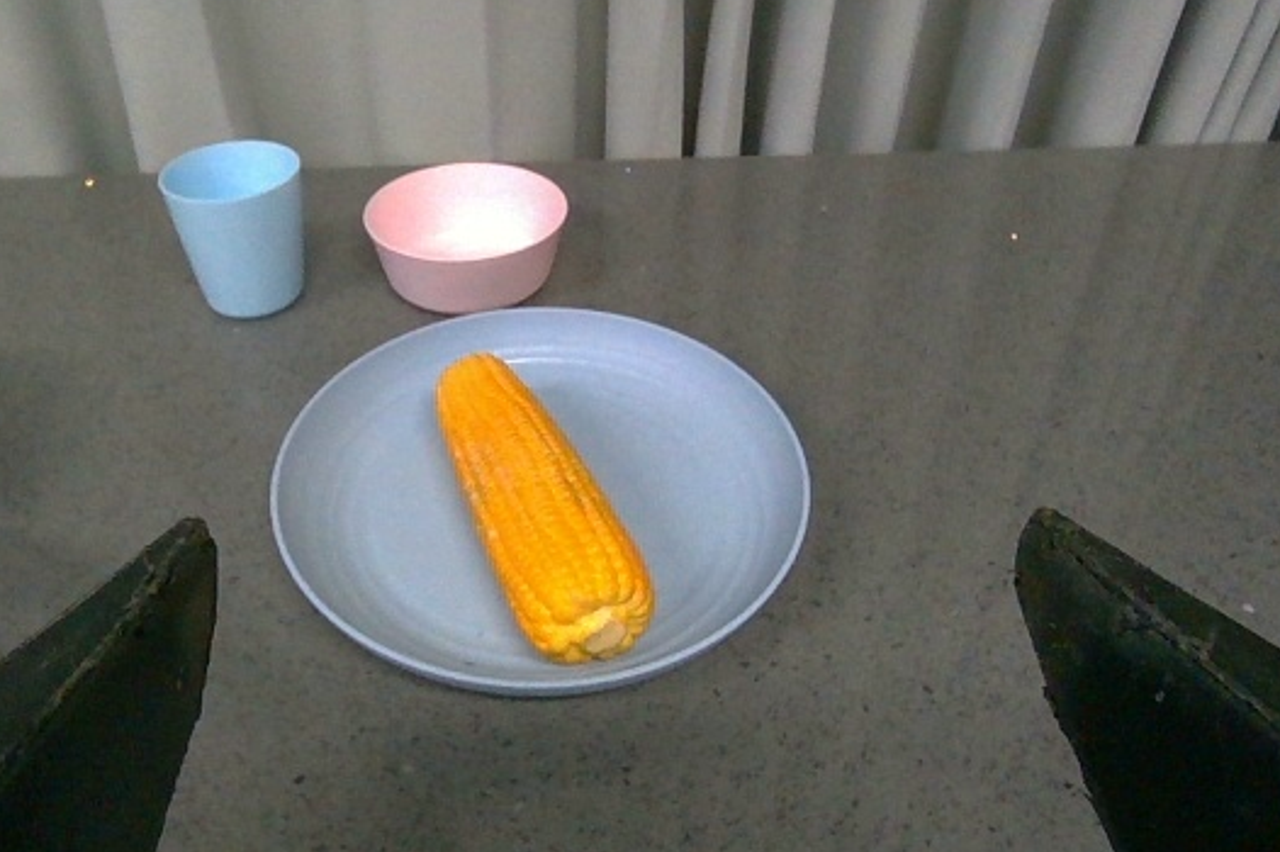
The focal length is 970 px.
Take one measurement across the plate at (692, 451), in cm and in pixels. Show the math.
Actual span ~ 21.9 cm
Edge pixels: (271, 502), (809, 502)
Span in the image = 809 - 271 = 538 px
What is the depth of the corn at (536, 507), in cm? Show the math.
Actual span ~ 4.9 cm
Edge pixels: (479, 536), (593, 479)
Span in the image = sqrt((593 - 479)**2 + (536 - 479)**2) = 127 px
Depth = focal length * actual span / span in the image = 970 * 4.9 / 127 = 37.4 cm
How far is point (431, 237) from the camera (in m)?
0.614
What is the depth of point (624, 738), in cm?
33.4
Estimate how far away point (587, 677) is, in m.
0.330
